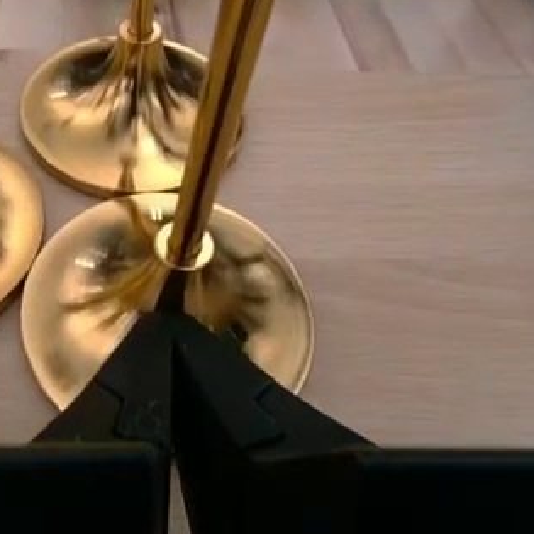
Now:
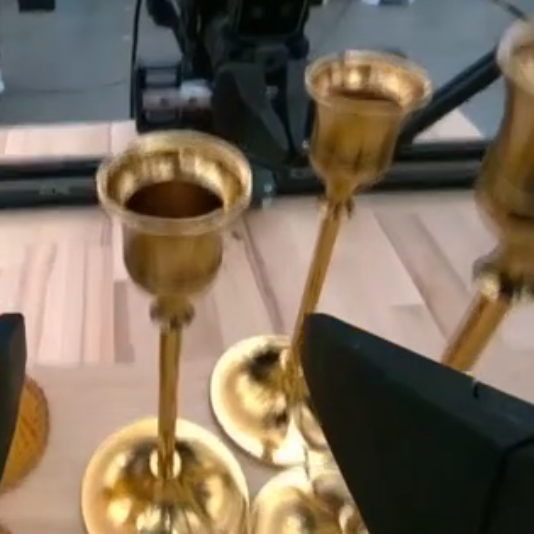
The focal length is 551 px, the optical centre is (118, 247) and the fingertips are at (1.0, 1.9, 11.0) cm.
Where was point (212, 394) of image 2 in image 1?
[22, 111]
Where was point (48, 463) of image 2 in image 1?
out of view
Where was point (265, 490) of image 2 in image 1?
[75, 220]
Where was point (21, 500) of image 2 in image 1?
out of view
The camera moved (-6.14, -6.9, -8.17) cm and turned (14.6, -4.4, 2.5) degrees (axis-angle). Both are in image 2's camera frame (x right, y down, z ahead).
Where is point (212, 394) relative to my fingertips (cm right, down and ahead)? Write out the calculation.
In image 1: (22, 111)
Lens distortion: small
With the camera's turn undone = (22, 111) rotated by (-14.6, 4.4, -2.5) degrees = (65, 258)
Disparity in x = 65 - 212 = -147 px
Pixels from centre = 65 - 118 = -53 px
Depth = (focal length · move right - pixels from centre · move ahead) / disparity = (551 · (-6.14) - (-53) · (-8.17)) / (-147) = (-3383.14 - 433.01) / (-147) = -3816.15 / (-147) = 26.0 cm
Right of the camera = (x - centre x) · depth / focal length = (212 - 118) · 26.0 / 551 = 4.4 cm
Down from the camera = (y - centre y) · depth / focal length = (394 - 247) · 26.0 / 551 = 6.9 cm
From the fingertips = (right, down, depth) - fingertips = (4.4, 6.9, 26.0) - (1.0, 1.9, 11.0) = (3.4, 5.0, 15.0) cm
Is that point where the fingertips would close? no
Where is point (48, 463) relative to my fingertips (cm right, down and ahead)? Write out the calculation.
In image 1: out of view, so can't triangulate
Depth ≈ 23.8 cm
Right of the camera = (x - centre x) · depth / focal length = (48 - 118) · 23.8 / 551 = -3.0 cm
Down from the camera = (y - centre y) · depth / focal length = (463 - 247) · 23.8 / 551 = 9.3 cm
From the fingertips = (right, down, depth) - fingertips = (-3.0, 9.3, 23.8) - (1.0, 1.9, 11.0) = (-4.0, 7.4, 12.8) cm
Is that point where the fingertips would close? no
